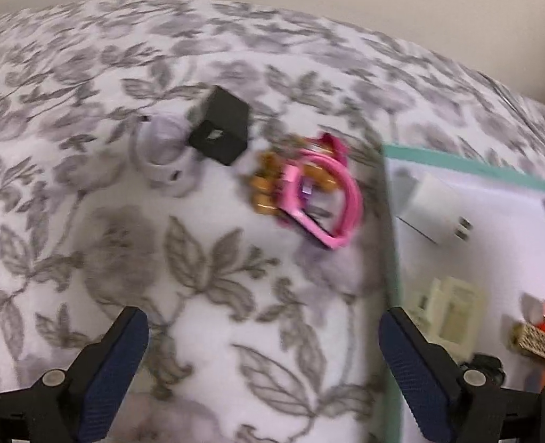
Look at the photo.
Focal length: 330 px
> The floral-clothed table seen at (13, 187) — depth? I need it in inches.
Approximately 9 inches.
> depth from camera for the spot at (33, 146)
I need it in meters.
Approximately 0.25 meters.
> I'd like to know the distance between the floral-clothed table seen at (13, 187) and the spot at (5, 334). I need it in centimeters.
Approximately 13 centimeters.
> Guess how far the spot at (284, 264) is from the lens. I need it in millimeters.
Approximately 214 millimeters.
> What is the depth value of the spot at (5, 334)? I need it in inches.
Approximately 6 inches.
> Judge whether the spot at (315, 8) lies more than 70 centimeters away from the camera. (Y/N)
N.
